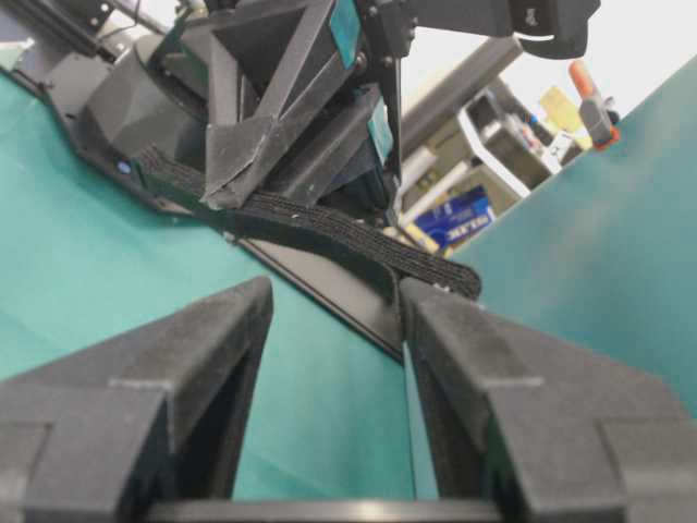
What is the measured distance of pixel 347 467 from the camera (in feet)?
1.986

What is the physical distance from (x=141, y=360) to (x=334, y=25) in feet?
0.581

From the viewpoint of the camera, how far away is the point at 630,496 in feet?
0.258

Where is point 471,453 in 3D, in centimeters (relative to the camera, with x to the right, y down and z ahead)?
(2.1, 3.0, 11.5)

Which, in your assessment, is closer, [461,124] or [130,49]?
[130,49]

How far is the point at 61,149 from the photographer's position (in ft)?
1.977

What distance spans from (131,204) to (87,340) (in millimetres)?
177

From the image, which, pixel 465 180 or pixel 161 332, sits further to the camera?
pixel 465 180

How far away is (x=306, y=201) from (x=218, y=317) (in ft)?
0.421

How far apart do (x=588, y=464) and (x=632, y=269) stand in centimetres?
60.8

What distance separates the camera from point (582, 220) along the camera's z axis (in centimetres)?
74.3

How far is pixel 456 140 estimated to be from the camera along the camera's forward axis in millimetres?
2678

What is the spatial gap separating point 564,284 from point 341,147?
0.491m

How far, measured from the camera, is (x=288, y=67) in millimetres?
233

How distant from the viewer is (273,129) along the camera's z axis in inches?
8.77

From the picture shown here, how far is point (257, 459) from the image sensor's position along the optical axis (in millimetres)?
530

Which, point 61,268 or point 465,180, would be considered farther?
point 465,180

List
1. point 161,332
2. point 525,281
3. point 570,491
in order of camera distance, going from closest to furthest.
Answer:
point 570,491 < point 161,332 < point 525,281

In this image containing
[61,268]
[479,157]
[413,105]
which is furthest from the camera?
[413,105]

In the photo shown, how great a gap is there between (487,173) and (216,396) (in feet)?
7.623

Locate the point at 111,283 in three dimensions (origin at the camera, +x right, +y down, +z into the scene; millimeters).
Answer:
(-177, 10, 539)

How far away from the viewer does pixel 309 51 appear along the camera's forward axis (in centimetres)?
23.4

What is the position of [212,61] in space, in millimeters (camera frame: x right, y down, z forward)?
(-46, -74, 249)
